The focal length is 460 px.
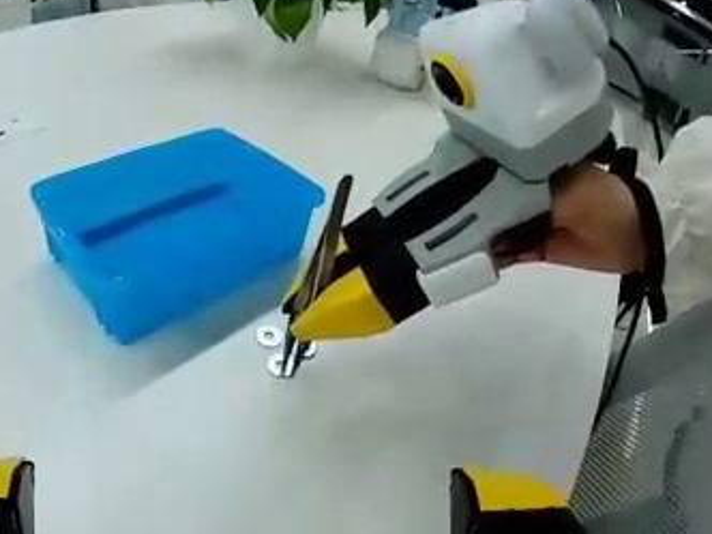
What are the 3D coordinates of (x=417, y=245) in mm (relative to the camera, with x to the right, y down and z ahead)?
(27, -9, 199)

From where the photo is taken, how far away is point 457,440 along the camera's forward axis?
0.815ft

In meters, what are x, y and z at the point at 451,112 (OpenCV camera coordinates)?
(0.048, -0.072, 0.205)

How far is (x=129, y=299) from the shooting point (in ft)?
0.693

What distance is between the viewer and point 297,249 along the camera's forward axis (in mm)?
328

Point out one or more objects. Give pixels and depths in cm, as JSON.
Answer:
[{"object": "blue container", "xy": [181, 284], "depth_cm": 23.9}, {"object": "tweezers", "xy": [331, 239], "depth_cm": 21.2}]

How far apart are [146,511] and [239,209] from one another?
0.794 ft

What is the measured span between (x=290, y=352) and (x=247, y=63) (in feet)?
1.871

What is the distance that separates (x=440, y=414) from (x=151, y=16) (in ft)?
3.286

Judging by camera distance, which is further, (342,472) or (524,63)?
(342,472)

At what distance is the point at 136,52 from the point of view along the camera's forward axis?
2.013ft

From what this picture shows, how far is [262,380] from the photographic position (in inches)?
9.62

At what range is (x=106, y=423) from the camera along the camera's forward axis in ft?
0.636

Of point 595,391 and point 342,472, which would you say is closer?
point 342,472

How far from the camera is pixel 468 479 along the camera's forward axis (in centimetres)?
10.4

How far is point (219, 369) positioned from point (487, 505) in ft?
0.601

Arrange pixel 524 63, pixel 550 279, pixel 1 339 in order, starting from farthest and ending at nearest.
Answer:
pixel 550 279 → pixel 1 339 → pixel 524 63

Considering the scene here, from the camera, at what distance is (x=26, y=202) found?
293 millimetres
